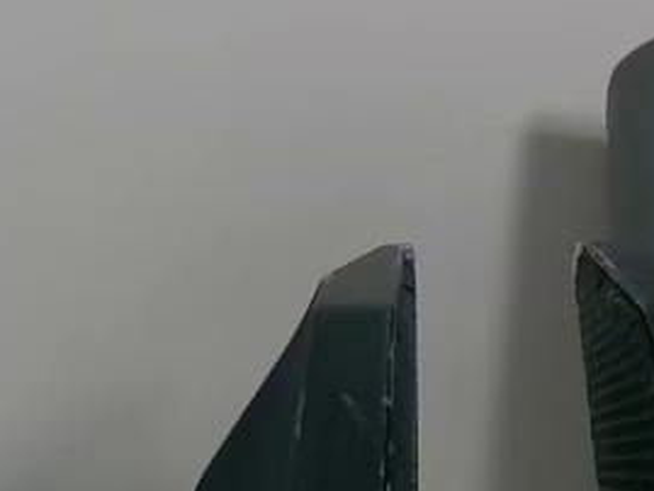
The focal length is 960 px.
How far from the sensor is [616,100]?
7.31 inches

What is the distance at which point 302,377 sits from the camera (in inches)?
2.92

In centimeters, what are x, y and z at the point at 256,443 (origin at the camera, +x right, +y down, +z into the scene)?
(-0.5, 1.4, 7.1)

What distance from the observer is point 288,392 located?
74 mm

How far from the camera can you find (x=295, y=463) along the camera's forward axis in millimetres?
67

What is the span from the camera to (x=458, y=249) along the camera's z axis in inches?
7.43

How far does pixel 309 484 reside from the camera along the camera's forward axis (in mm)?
66

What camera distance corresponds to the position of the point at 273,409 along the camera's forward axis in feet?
0.240

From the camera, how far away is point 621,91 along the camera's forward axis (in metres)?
0.186

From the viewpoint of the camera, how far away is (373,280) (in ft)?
0.288
